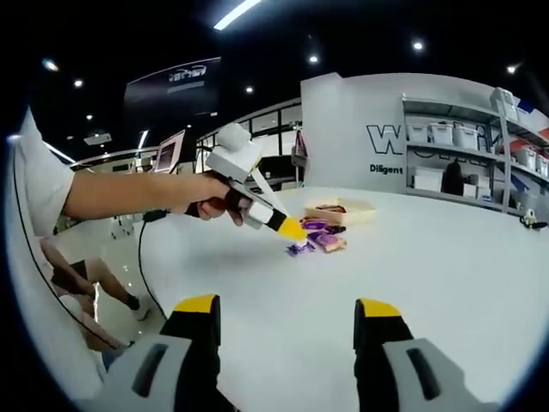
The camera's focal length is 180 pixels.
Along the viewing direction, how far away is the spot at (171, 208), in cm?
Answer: 23.0
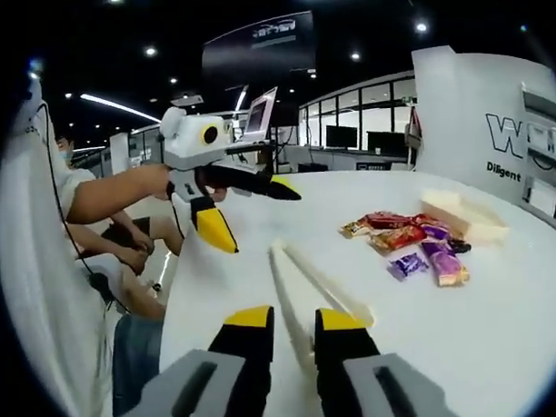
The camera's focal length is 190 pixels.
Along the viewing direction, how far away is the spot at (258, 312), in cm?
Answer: 9.5
